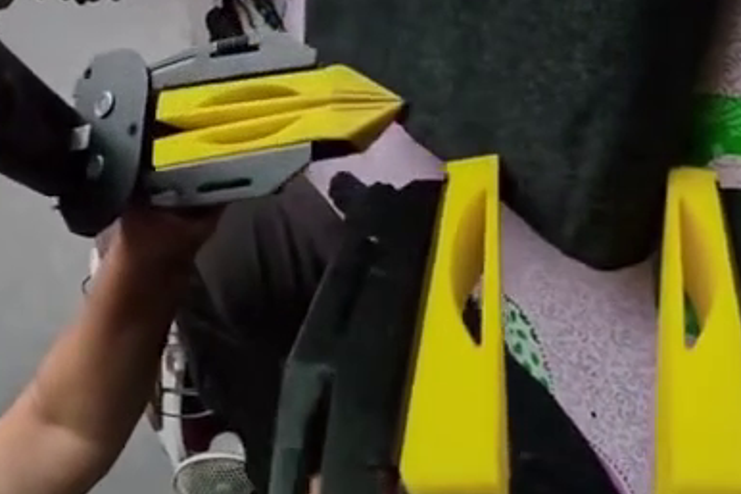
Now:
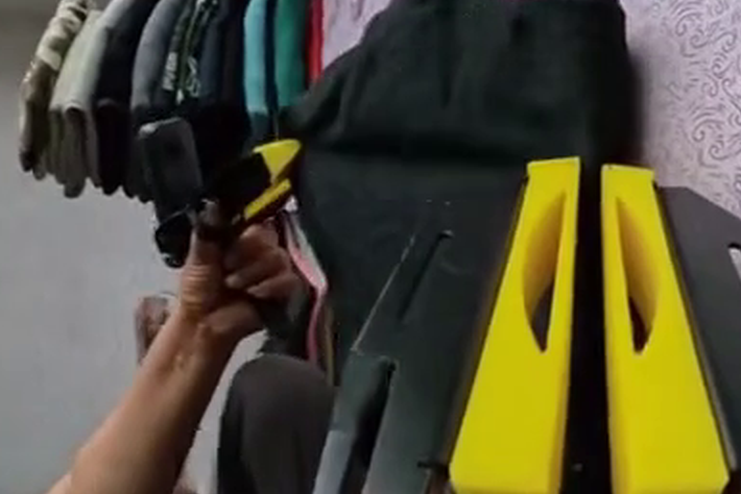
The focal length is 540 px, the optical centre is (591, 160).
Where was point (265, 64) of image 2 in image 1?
out of view
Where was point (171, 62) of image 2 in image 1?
out of view
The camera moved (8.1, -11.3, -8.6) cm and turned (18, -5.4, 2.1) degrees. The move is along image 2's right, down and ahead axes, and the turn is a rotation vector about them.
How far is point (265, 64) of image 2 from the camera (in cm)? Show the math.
In image 1: out of view, so can't triangulate
Depth ≈ 104.3 cm
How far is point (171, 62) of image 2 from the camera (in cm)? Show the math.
In image 1: out of view, so can't triangulate
Depth ≈ 90.8 cm
